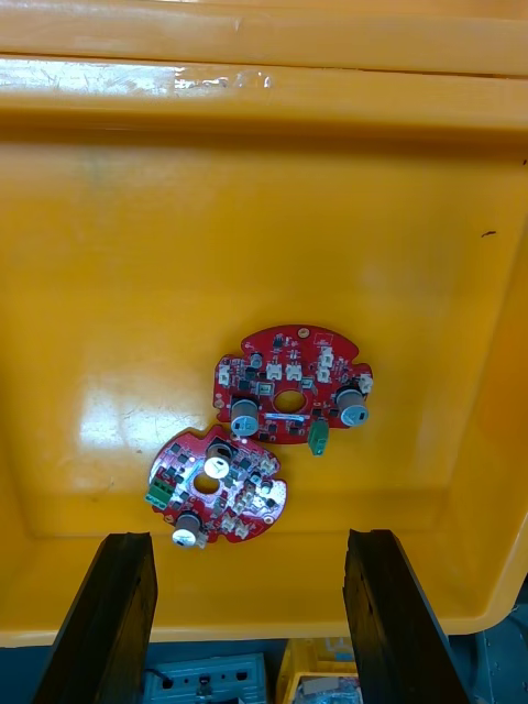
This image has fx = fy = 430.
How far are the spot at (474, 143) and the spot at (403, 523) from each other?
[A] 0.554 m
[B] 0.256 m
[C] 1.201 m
B
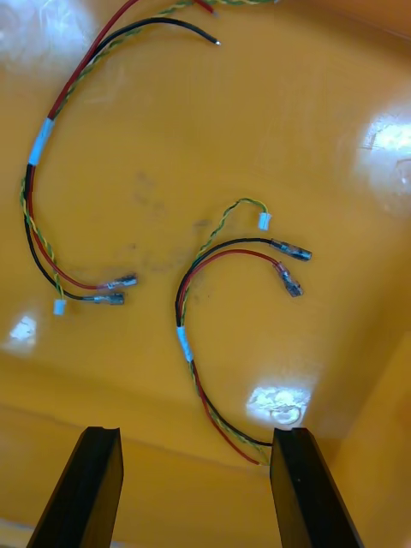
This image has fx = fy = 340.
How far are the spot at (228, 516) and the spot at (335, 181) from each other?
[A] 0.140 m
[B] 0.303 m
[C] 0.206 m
C
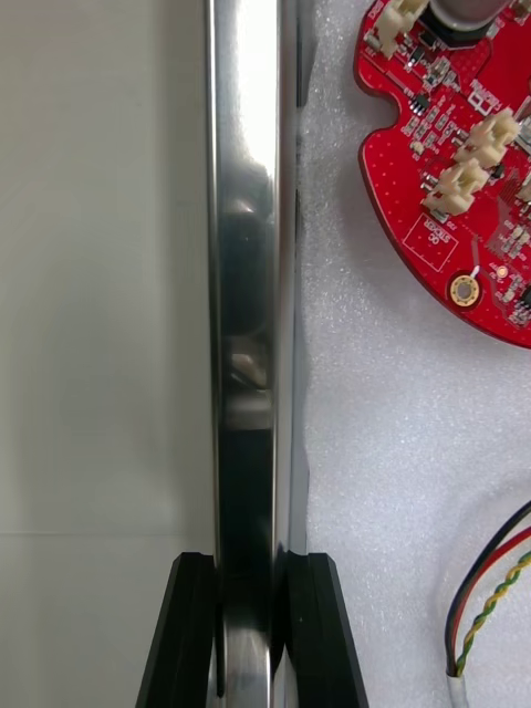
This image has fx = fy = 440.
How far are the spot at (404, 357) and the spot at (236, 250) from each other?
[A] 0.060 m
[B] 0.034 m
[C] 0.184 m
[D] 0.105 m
A
